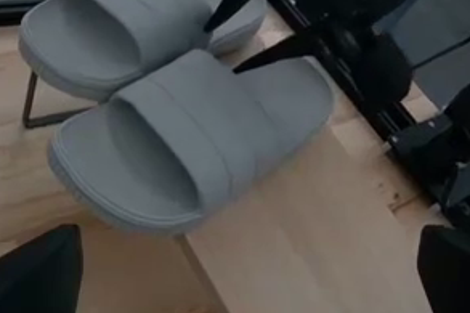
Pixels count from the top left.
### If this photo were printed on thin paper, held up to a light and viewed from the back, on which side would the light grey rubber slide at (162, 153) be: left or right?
right

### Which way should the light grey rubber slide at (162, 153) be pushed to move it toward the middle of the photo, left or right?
right

